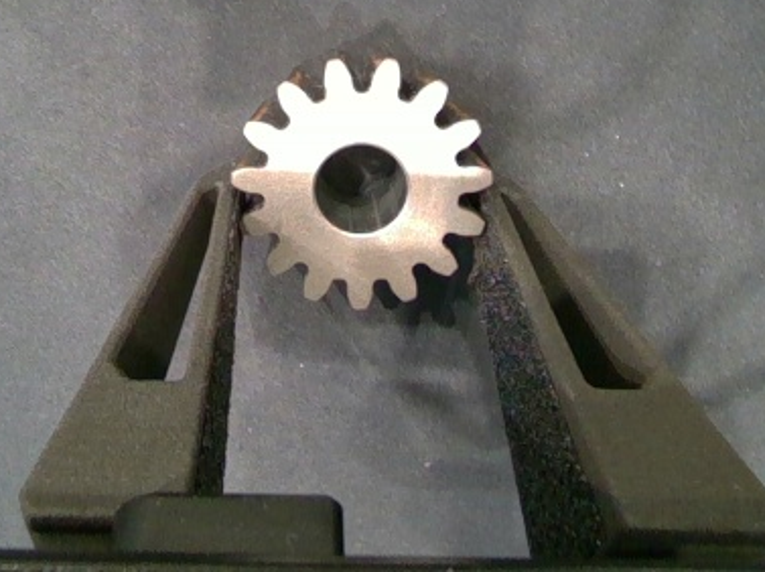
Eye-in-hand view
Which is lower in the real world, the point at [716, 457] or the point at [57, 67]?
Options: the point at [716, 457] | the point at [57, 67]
the point at [57, 67]
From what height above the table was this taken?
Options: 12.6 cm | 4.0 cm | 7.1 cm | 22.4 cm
12.6 cm
